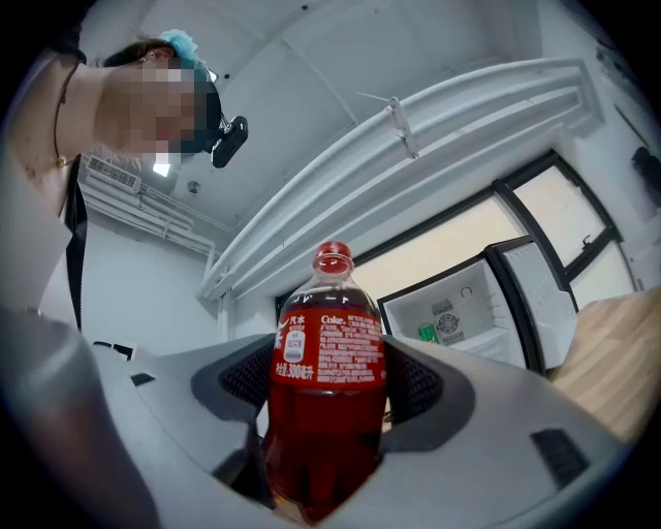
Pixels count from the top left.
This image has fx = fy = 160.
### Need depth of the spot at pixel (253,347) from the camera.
2.6 inches

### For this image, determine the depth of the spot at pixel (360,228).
46.2 inches

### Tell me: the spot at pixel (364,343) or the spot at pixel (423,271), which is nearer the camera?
the spot at pixel (364,343)

